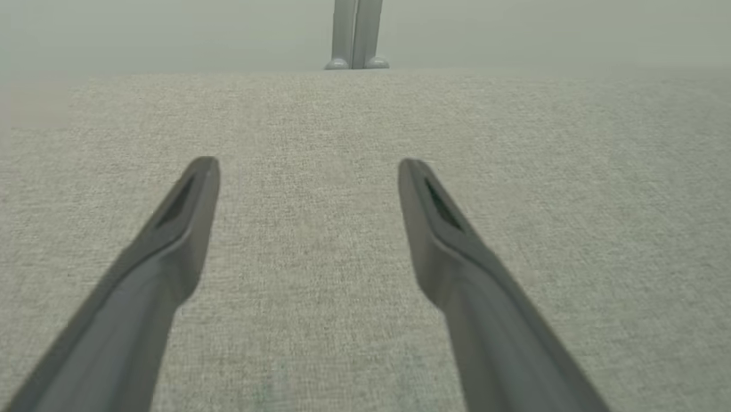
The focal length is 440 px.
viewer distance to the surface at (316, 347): 17.2 cm
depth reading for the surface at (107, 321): 6.2 cm
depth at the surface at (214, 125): 27.6 cm
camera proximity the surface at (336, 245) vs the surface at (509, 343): the surface at (509, 343)
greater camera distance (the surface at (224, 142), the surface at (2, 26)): the surface at (2, 26)
